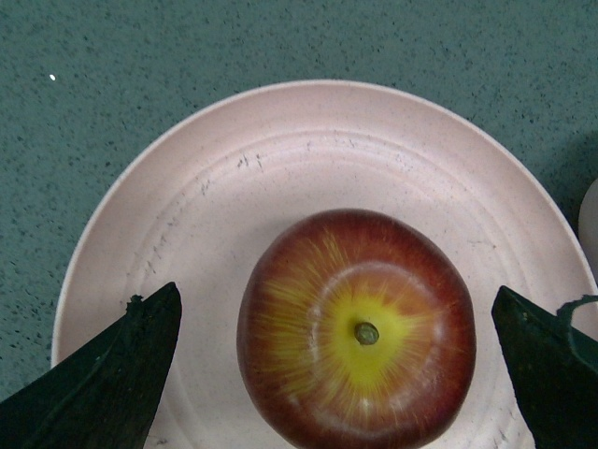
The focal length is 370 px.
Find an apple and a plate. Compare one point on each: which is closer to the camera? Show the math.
Apple: pixel (356, 331), depth ≈ 10.2 cm
Plate: pixel (275, 154), depth ≈ 18.9 cm
Compare the depths: 10.2 < 18.9
Closer to the camera: apple
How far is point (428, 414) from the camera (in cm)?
10.0
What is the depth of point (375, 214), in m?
0.12
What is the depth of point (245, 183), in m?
0.19
